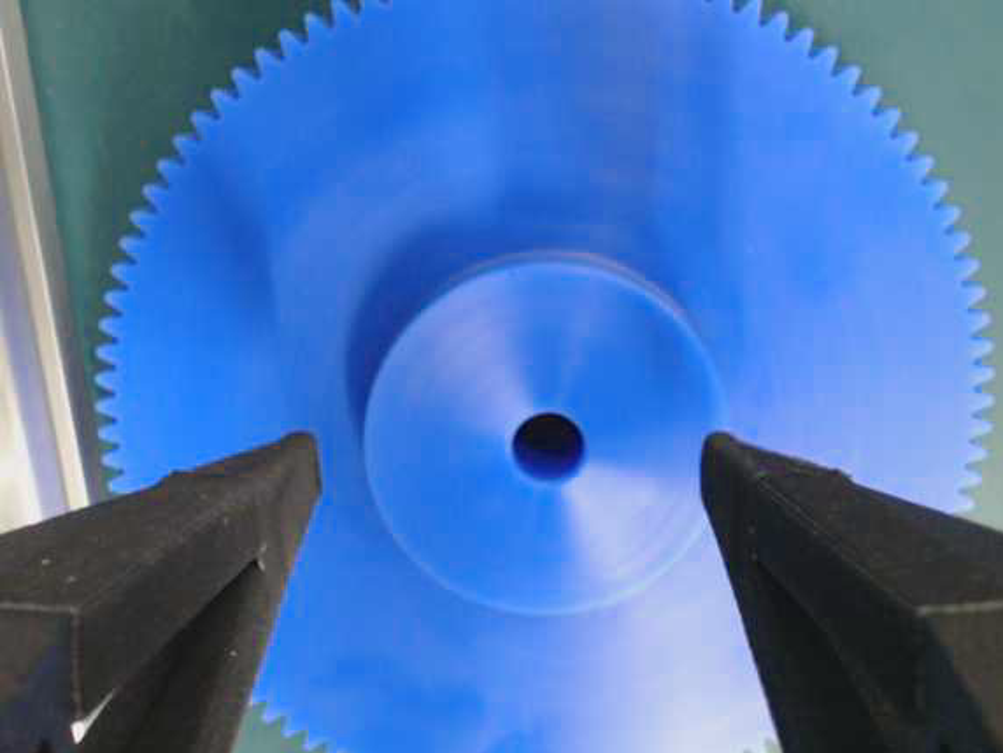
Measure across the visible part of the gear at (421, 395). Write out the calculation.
Actual size ≈ 15.3 cm
Edge pixels: (111, 395), (984, 395)
Apparent size = 984 - 111 = 873 px
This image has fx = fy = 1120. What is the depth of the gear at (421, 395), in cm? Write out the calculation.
Distance from the camera = focal length × actual size / apparent size = 1120 × 15.3 / 873 = 19.6 cm
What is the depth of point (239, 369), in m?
0.191
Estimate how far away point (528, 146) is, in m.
0.182
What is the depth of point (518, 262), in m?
0.181
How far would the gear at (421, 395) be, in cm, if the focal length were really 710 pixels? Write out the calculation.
Distance from the camera = focal length × actual size / apparent size = 710 × 15.3 / 873 = 12.4 cm
